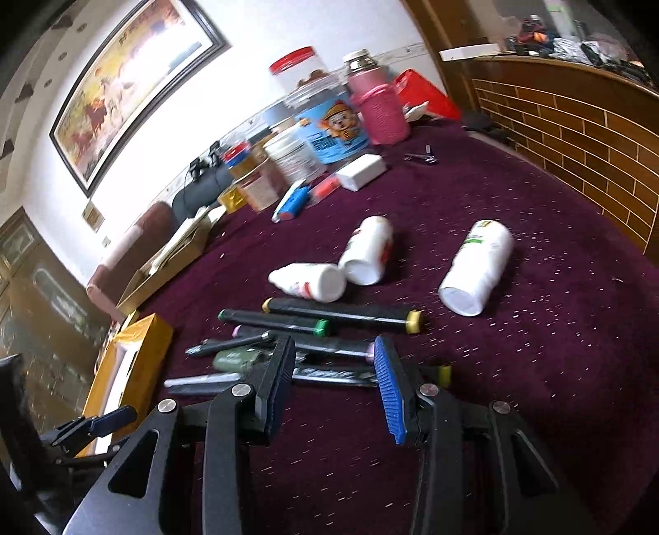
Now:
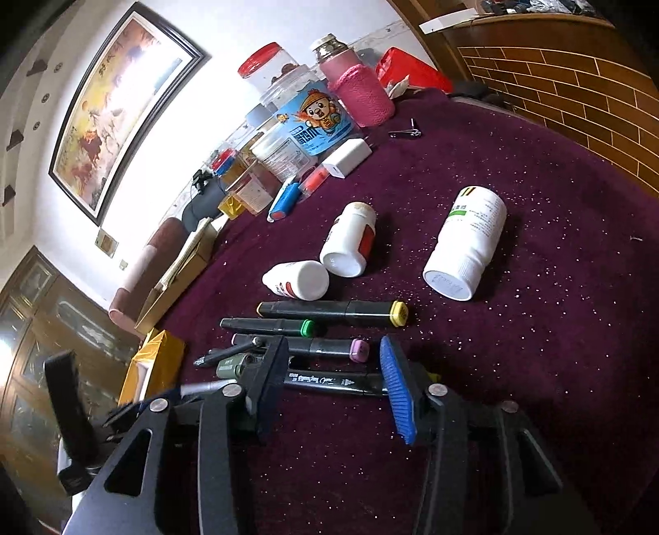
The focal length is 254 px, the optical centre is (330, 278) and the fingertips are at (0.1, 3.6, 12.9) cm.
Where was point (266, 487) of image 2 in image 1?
[268, 481]
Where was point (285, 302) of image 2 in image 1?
[295, 301]
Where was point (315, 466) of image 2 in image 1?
[324, 460]
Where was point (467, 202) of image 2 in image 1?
[483, 233]
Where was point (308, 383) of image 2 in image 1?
[322, 378]
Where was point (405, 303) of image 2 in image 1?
[421, 313]
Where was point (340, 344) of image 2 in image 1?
[356, 345]
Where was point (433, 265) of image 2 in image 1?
[450, 282]
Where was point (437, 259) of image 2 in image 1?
[456, 277]
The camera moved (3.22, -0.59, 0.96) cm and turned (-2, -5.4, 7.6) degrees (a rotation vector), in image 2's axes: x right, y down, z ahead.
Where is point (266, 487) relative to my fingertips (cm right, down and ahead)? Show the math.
Same point in image 1: (268, 481)
Lens distortion: too large to triangulate
Depth ≈ 12.4 cm
Right of the camera ≈ -4.3 cm
Down from the camera ≈ 14.1 cm
From the fingertips = (right, down, depth) - fingertips = (-4.3, 14.1, 12.4) - (0.1, 3.6, 12.9) = (-4.4, 10.5, -0.5) cm
Between the fingers? no
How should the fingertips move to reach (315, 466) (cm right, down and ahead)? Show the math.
Same point in image 1: (324, 460)
Lens distortion: too large to triangulate
Depth ≈ 11.9 cm
Right of the camera ≈ -0.9 cm
Down from the camera ≈ 11.1 cm
From the fingertips = (right, down, depth) - fingertips = (-0.9, 11.1, 11.9) - (0.1, 3.6, 12.9) = (-1.0, 7.5, -1.0) cm
Between the fingers? no
